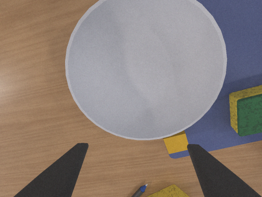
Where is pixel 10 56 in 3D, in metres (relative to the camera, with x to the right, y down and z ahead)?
(-0.160, -0.056, 0.203)

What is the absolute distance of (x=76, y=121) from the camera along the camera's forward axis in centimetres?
24.9

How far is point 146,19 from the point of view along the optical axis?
164mm

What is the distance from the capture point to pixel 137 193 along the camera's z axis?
31.9 cm

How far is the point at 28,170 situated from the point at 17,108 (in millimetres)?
155

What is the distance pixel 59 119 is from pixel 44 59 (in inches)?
3.83

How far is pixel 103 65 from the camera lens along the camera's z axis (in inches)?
7.65

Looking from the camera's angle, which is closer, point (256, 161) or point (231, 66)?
point (231, 66)

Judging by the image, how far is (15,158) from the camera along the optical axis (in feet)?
0.981

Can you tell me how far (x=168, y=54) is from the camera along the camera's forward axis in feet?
0.613

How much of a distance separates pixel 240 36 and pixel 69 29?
0.202 meters

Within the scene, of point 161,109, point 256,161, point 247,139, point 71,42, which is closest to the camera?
point 71,42

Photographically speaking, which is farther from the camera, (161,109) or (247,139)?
(247,139)

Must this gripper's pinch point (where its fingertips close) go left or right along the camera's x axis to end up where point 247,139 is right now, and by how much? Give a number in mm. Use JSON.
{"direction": "right", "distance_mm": 186}

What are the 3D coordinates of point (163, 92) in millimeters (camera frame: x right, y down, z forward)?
(44, -9, 211)

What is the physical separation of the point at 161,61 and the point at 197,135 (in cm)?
14.1

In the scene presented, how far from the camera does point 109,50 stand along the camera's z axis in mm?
187

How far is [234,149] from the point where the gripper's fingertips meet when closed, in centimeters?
25.1

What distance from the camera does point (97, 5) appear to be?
0.429 feet

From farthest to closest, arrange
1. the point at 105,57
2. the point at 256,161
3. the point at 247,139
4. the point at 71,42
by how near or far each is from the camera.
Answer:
the point at 256,161 → the point at 247,139 → the point at 105,57 → the point at 71,42

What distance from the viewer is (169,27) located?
167 millimetres

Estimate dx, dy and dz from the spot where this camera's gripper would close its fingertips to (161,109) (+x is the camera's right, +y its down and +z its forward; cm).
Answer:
(3.9, -1.4, 12.0)

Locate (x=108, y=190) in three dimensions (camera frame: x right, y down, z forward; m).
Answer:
(-0.050, 0.202, 0.335)

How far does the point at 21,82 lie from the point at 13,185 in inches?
10.56

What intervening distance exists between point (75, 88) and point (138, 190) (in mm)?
261

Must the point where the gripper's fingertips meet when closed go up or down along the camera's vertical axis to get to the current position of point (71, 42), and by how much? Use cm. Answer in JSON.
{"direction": "up", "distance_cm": 8.2}

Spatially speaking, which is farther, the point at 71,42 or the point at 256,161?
the point at 256,161
